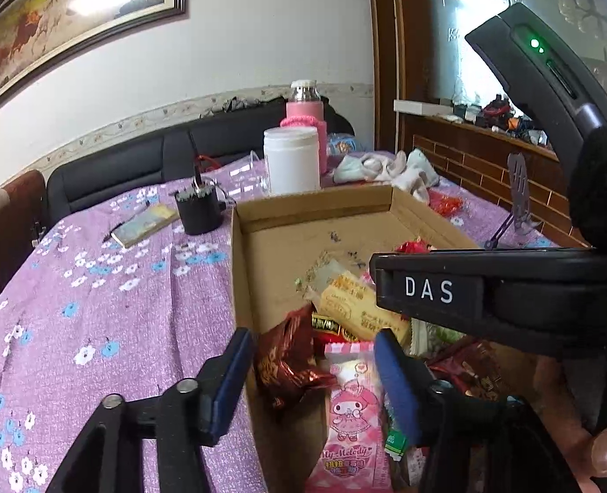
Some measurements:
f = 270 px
(1) Is the spot at pixel (350, 316) set back farther from the camera than the spot at pixel (308, 406)? (Y/N)
Solution: Y.
(2) quick check: the spot at pixel (305, 338) or the spot at pixel (346, 52) closer to cam? Answer in a sentence.
Solution: That would be the spot at pixel (305, 338).
(3) What's the z-distance of the spot at pixel (303, 368) from the camera? Tell me briefly.
Solution: Looks like 131 mm.
